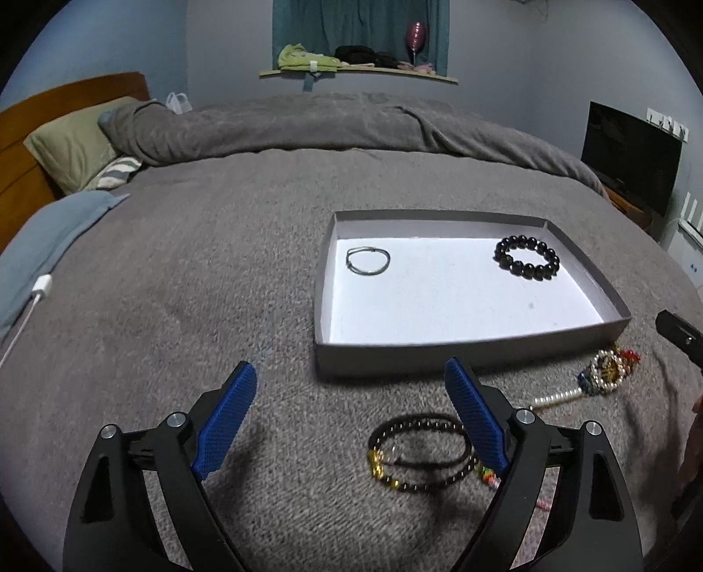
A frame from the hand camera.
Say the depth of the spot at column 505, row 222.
298 mm
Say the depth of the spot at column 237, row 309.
223 mm
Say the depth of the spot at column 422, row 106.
966 mm
